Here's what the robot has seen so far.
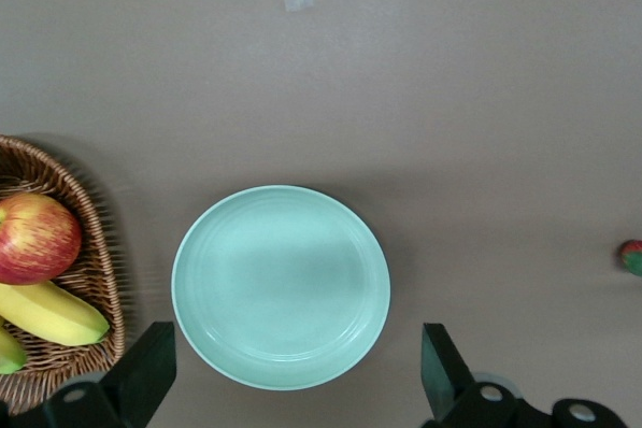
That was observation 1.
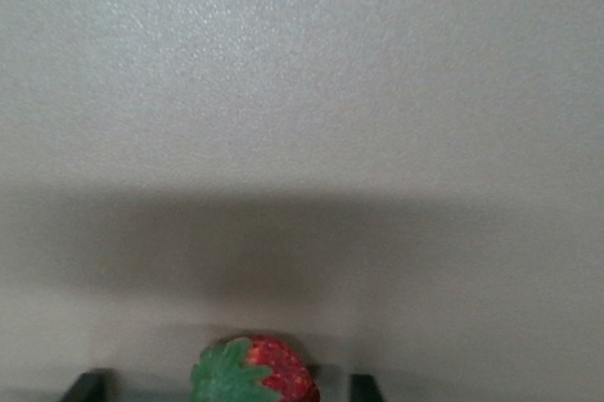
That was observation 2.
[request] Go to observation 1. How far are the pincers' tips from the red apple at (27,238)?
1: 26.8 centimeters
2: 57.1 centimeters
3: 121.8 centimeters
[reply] 1
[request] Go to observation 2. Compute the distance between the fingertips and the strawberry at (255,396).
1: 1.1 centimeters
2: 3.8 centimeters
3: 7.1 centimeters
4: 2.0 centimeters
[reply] 2
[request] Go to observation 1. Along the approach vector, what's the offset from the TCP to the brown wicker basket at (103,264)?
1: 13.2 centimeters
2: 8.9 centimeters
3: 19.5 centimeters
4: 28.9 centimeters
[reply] 3
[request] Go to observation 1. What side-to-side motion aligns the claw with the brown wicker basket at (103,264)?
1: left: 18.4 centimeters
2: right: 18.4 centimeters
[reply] 1
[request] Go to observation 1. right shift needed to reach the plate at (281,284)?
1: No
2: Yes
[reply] 1
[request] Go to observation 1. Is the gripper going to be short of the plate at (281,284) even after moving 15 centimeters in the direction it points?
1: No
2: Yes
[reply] 2
